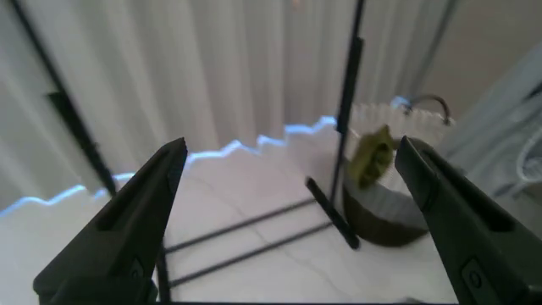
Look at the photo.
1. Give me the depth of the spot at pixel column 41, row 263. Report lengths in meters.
Roughly 1.061 m.
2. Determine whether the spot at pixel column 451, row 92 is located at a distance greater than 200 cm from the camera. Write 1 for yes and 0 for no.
0
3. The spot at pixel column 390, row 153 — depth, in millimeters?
Roughly 791 mm.
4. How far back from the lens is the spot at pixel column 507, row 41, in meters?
Somewhere near 1.227 m.
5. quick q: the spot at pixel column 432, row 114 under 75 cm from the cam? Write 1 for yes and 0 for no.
0
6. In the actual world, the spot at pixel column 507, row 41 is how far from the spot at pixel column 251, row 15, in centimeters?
Estimated: 114.7 cm.
